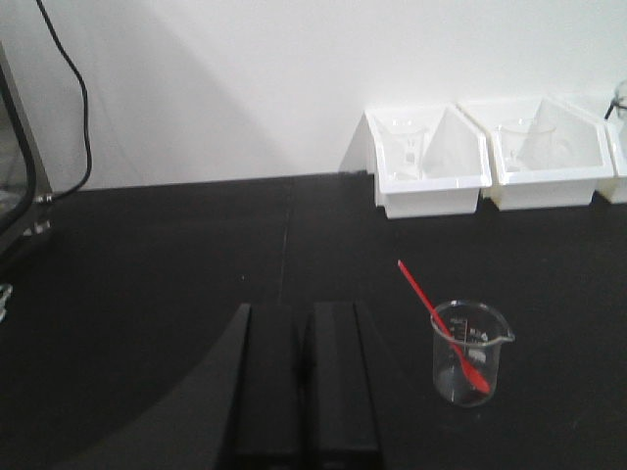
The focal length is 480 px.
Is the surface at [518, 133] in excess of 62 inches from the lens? No
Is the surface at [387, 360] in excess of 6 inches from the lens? No
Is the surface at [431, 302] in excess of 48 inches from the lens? No
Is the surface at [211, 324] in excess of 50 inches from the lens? No
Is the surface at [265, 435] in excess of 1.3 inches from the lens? Yes
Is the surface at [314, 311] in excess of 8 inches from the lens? No
